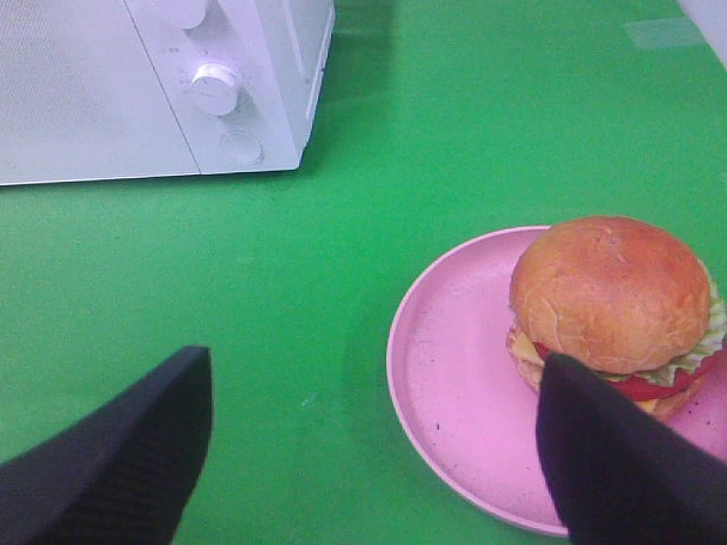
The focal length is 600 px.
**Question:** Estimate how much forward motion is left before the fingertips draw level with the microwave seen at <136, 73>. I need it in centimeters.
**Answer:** The microwave seen at <136, 73> lies ahead of the gripper tips, along the gripper axis, by 37.9 cm.

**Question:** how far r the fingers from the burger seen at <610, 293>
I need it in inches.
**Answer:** The gap between the jaw tips and the burger seen at <610, 293> is about 8.4 in.

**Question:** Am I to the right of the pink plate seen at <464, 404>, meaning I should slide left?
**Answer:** no

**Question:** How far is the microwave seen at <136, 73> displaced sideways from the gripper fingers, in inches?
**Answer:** Measured sideways from the fingers, the position of the microwave seen at <136, 73> is 7.1 in to the left.

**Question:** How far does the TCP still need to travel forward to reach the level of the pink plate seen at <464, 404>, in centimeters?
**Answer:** Ignoring sideways offset, the pink plate seen at <464, 404> is ahead of the fingertips along the gripper's axis by 20.8 cm.

